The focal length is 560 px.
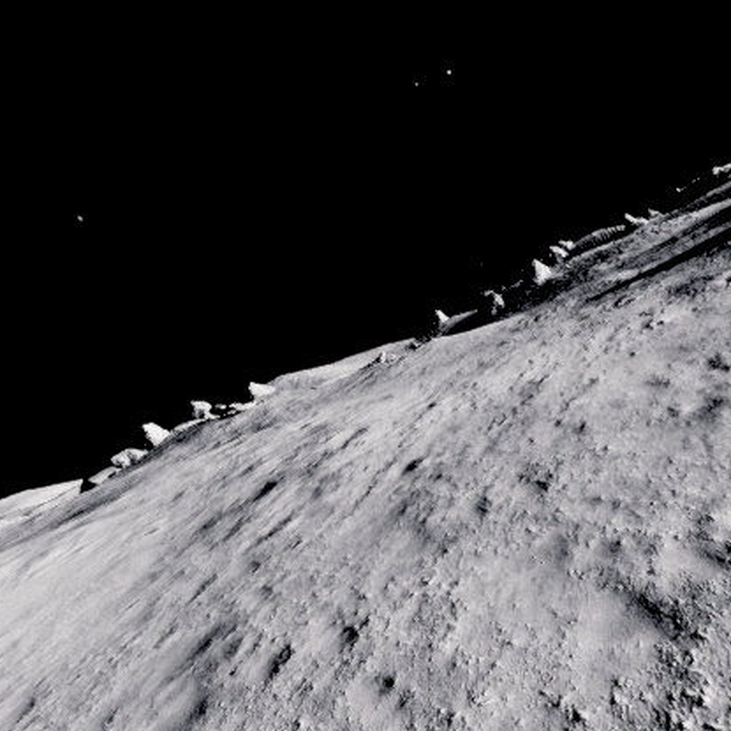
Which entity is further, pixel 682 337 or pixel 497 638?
pixel 682 337

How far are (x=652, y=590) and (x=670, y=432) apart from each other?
420 cm

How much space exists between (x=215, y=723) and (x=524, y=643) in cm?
404

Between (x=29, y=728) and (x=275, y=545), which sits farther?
(x=275, y=545)

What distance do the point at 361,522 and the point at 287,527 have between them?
2.24 meters

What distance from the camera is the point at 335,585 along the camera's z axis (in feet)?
29.5

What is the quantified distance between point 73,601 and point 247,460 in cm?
930

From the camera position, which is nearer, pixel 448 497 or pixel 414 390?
pixel 448 497

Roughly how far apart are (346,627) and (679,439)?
6.10m

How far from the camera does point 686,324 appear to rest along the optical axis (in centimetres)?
1469

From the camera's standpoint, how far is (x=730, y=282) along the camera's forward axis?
17.1 metres

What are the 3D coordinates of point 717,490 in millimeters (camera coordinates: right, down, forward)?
(4713, 1677, 6919)

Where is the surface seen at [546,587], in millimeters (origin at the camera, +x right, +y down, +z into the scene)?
(2276, 2796, 6563)

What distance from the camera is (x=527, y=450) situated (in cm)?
1106

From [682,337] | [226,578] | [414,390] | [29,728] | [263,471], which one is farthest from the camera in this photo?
[414,390]

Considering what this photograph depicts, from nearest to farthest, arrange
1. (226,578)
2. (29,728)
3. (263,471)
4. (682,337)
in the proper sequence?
(29,728)
(226,578)
(682,337)
(263,471)

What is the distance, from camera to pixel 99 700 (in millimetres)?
8530

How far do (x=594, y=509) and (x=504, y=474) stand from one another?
2664 millimetres

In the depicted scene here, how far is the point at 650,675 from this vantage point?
4.67 meters

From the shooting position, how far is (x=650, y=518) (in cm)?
699

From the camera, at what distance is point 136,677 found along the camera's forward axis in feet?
28.7

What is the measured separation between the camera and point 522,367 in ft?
59.8

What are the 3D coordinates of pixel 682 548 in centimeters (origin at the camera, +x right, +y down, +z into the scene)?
(379, 219, 614)
